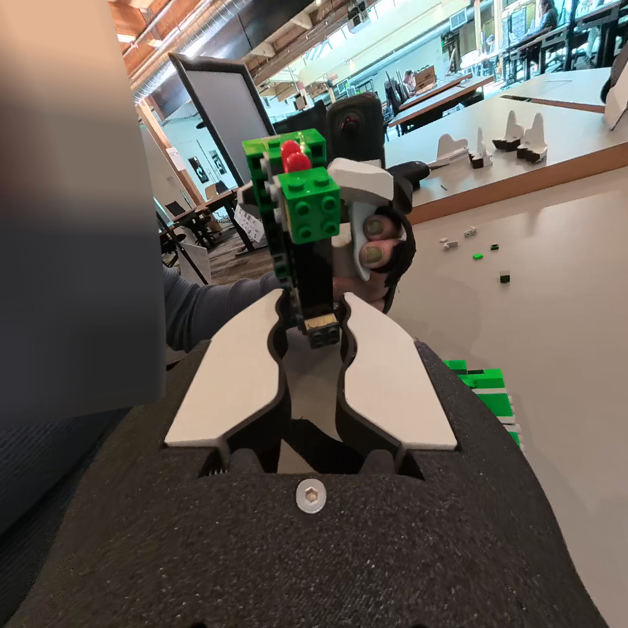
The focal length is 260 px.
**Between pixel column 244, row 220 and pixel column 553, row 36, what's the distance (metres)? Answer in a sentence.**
From pixel column 244, row 220 to pixel column 553, row 36 it is 5.04 m.

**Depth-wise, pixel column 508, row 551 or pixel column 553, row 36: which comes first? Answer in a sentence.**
The nearer to the camera, of pixel column 508, row 551 and pixel column 553, row 36, is pixel column 508, row 551.

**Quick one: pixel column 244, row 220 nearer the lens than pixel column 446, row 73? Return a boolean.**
true

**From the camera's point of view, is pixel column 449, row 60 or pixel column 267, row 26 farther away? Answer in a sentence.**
When pixel column 267, row 26 and pixel column 449, row 60 are compared by camera distance, the farther is pixel column 449, row 60.

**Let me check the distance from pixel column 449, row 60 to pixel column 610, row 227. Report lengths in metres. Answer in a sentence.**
The Euclidean distance from pixel column 449, row 60 to pixel column 610, row 227 measures 6.67 m.

